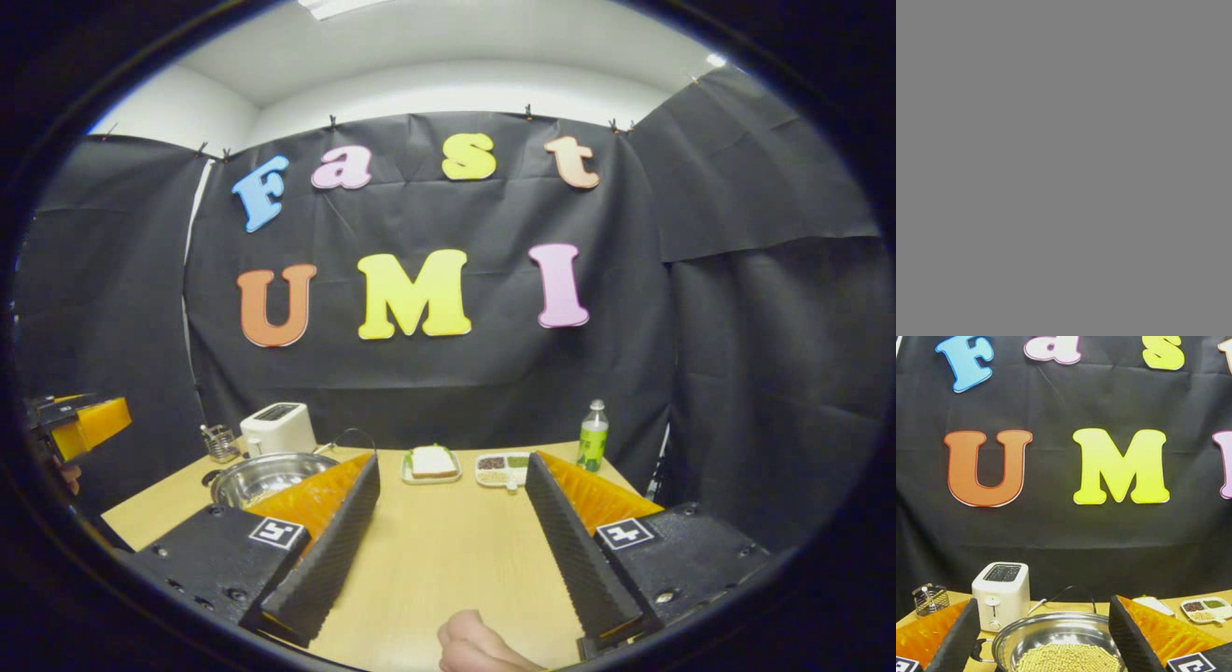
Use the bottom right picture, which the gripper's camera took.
<question>Say whether the toaster located at <999, 596> is located less than 40 cm from the camera that shot this. Yes or no?</question>
<answer>no</answer>
<question>What's the 3D distance the pot located at <1061, 650> to pixel <1050, 670>? Report lengths in cm. Use a full sentence.</question>
<answer>The Euclidean distance from the pot located at <1061, 650> to pixel <1050, 670> measures 6.9 cm.</answer>
<question>Let me check the distance from the toaster located at <999, 596> to pixel <1134, 429>. Report lengths in cm. Use a full sentence.</question>
<answer>The direct distance between the toaster located at <999, 596> and pixel <1134, 429> works out to 75.4 cm.</answer>
<question>What's the depth of pixel <1134, 429> in this frame? Report lengths in cm. Tell me briefly.</question>
<answer>The image puts pixel <1134, 429> at a depth of 89.9 cm.</answer>
<question>what depth is the pot located at <1061, 650> at
Report lengths in cm. Use a full sentence.</question>
<answer>From the look of it, the pot located at <1061, 650> is 44.2 cm from the camera.</answer>
